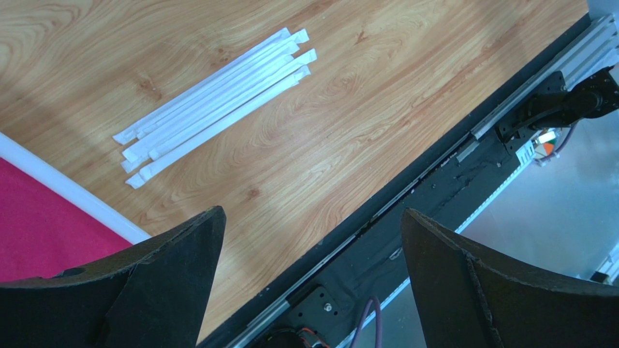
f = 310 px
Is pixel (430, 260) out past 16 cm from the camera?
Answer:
No.
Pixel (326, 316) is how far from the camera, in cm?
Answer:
Approx. 46 cm.
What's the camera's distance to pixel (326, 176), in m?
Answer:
Approx. 0.45 m.
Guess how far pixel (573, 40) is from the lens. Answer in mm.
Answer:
Approx. 639 mm.
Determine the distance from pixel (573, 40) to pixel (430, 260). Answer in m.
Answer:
Approx. 0.78 m.
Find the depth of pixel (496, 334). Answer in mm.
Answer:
Approx. 72 mm.
